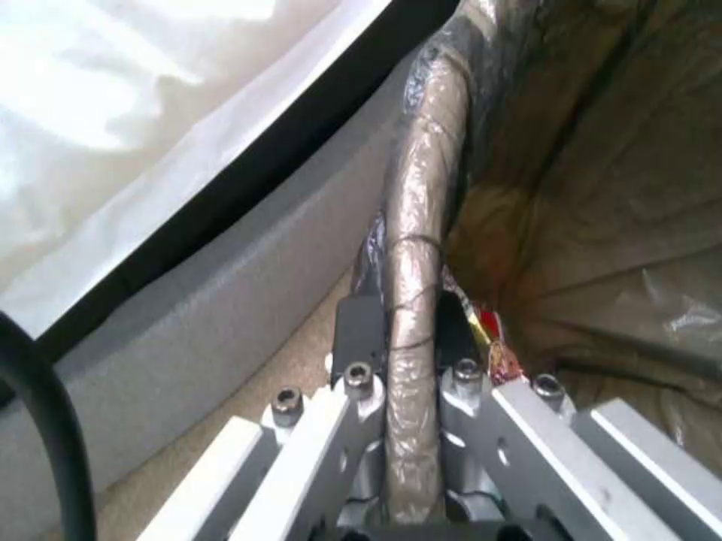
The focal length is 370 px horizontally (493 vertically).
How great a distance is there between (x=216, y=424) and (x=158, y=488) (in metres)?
0.08

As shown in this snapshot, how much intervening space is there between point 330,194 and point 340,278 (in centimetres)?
13.3

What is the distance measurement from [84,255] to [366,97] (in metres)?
0.34

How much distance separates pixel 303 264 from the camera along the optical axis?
0.48 meters

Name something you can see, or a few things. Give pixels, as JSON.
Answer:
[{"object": "trash bin", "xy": [414, 226]}]

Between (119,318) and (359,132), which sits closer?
(119,318)

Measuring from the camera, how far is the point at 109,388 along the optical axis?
1.240 feet

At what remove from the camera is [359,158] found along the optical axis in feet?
1.54

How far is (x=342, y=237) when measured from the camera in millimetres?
501

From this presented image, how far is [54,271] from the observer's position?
280 millimetres

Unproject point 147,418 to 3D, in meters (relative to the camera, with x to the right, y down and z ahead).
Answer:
(-0.245, 0.124, 0.424)

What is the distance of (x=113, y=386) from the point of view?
1.244 ft

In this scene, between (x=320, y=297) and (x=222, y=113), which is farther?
(x=320, y=297)

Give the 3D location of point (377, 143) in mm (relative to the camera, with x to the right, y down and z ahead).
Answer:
(23, -132, 492)

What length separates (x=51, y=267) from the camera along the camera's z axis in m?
0.28

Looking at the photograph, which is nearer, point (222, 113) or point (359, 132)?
point (222, 113)

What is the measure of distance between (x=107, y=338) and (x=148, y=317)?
1.53 inches

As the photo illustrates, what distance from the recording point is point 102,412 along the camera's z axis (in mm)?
387
